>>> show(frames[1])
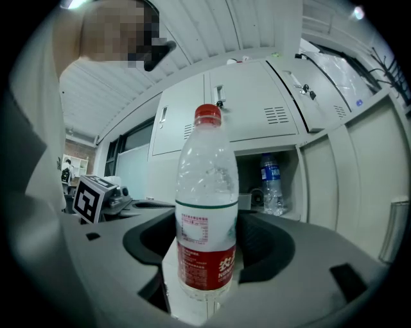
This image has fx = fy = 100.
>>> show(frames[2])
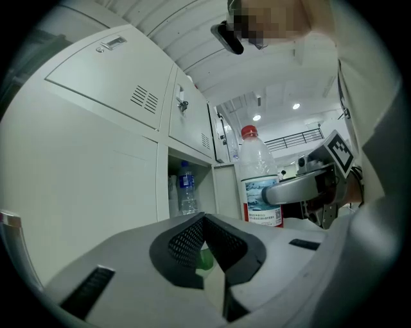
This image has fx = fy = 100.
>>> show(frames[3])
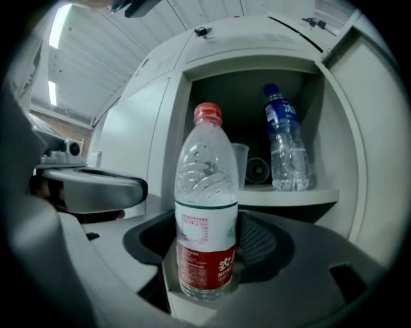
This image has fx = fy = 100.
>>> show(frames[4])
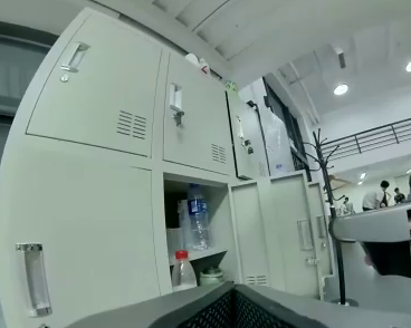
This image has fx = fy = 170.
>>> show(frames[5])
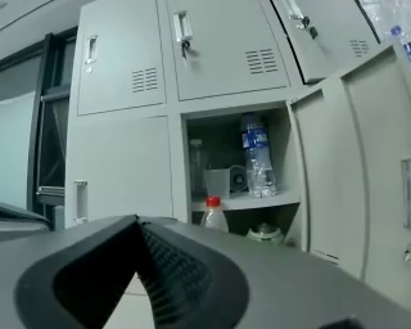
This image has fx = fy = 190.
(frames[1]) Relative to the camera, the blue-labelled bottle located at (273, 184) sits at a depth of 27 centimetres.
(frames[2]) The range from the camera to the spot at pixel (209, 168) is 45 centimetres.
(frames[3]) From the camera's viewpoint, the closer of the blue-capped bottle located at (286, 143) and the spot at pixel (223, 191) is the spot at pixel (223, 191).
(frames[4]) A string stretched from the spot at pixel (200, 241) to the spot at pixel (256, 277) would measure 22 centimetres.
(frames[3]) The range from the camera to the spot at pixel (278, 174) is 14 centimetres.
